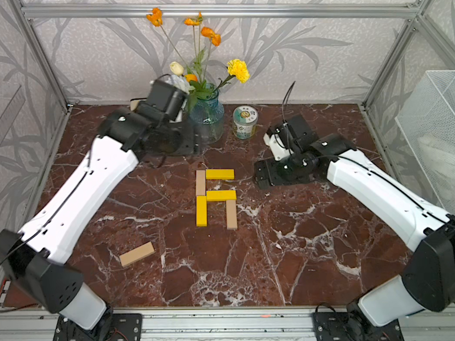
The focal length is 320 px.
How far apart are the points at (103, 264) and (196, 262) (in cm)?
24.8
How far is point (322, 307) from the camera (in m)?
0.768
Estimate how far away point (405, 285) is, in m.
0.487
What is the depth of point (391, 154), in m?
1.139
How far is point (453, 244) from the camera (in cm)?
47.9
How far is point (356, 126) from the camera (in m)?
1.169
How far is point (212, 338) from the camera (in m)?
0.745
